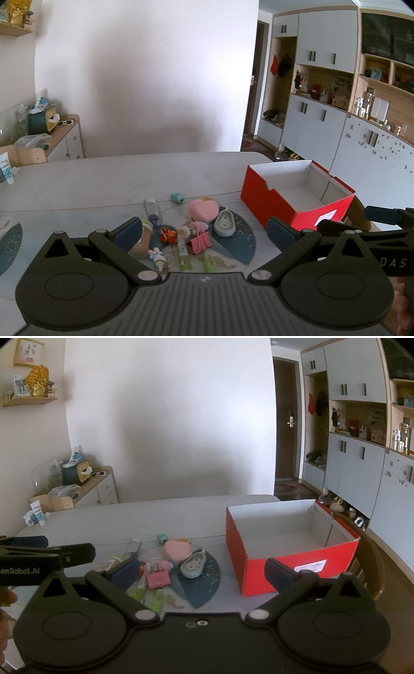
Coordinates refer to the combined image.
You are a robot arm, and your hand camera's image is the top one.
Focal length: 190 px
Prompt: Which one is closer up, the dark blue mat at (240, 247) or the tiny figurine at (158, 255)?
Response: the tiny figurine

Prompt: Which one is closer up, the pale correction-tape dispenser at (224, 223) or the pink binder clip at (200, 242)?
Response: the pink binder clip

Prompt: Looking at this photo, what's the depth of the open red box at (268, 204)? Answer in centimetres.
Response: 43.2 cm

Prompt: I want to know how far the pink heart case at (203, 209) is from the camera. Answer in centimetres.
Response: 45.6 cm

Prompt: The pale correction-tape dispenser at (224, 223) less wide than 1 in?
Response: no

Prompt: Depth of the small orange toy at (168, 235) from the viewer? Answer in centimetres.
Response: 40.1 cm

